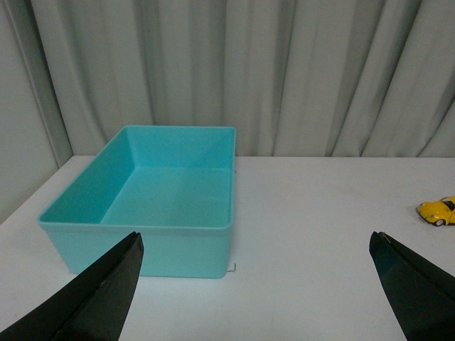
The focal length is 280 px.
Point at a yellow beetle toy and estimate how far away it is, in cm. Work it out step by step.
Pixel: (438, 212)
Endpoints: (435, 201), (435, 225)
Apparent size = 225 - 201 = 24 px
Actual size ≈ 4.1 cm
Depth = focal length × actual size / apparent size = 280 × 4.1 / 24 = 47.8 cm
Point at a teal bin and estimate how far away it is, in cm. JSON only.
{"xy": [183, 251], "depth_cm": 34.3}
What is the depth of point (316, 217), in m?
0.519
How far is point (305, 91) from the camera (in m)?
0.557
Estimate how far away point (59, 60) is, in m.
0.523
